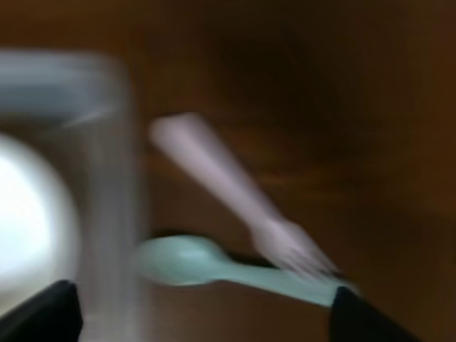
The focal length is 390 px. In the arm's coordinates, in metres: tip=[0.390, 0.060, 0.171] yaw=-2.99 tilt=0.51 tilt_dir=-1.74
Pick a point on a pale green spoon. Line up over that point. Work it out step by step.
Pale green spoon: pixel (183, 260)
Spot straight below the gripper: (155, 236)
Offset right in the picture ≈ 0.020 m
Offset up in the picture ≈ -0.016 m
Picture right, in the arm's axes = (cos(yaw), sin(yaw)) = (cos(-2.99), sin(-2.99)) = (-0.989, -0.151)
Picture up, in the arm's axes = (-sin(yaw), cos(yaw)) = (0.151, -0.989)
Move = offset right × picture right + offset up × picture up = 0.020 × (-0.989, -0.151) + (-0.016) × (0.151, -0.989) = (-0.022, 0.013) m
New position = tip + move = (0.390, 0.060) + (-0.022, 0.013) = (0.368, 0.073) m
Distance to move = √((-0.022)² + 0.013²) = 0.026 m
Lined up before moving (within 0.02 m)? 0.026 ≥ 0.02, so no
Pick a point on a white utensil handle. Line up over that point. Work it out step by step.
White utensil handle: pixel (183, 136)
Spot straight below the gripper: (155, 236)
Offset right in the picture ≈ 0.019 m
Offset up in the picture ≈ 0.070 m
Picture right, in the arm's axes = (cos(yaw), sin(yaw)) = (cos(-2.99), sin(-2.99)) = (-0.989, -0.151)
Picture up, in the arm's axes = (-sin(yaw), cos(yaw)) = (0.151, -0.989)
Move = offset right × picture right + offset up × picture up = 0.019 × (-0.989, -0.151) + 0.070 × (0.151, -0.989) = (-0.008, -0.072) m
New position = tip + move = (0.390, 0.060) + (-0.008, -0.072) = (0.382, -0.012) m
Distance to move = √((-0.008)² + (-0.072)²) = 0.072 m
Lined up before moving (within 0.02 m)? 0.072 ≥ 0.02, so no
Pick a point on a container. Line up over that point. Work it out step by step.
Container: pixel (47, 96)
Spot straight below the gripper: (155, 236)
Offset right in the picture ≈ -0.075 m
Offset up in the picture ≈ 0.094 m
Picture right, in the arm's axes = (cos(yaw), sin(yaw)) = (cos(-2.99), sin(-2.99)) = (-0.989, -0.151)
Picture up, in the arm's axes = (-sin(yaw), cos(yaw)) = (0.151, -0.989)
Move = offset right × picture right + offset up × picture up = -0.075 × (-0.989, -0.151) + 0.094 × (0.151, -0.989) = (0.088, -0.082) m
New position = tip + move = (0.390, 0.060) + (0.088, -0.082) = (0.478, -0.022) m
Distance to move = √(0.088² + (-0.082)²) = 0.120 m
Lined up before moving (within 0.02 m)? 0.120 ≥ 0.02, so no
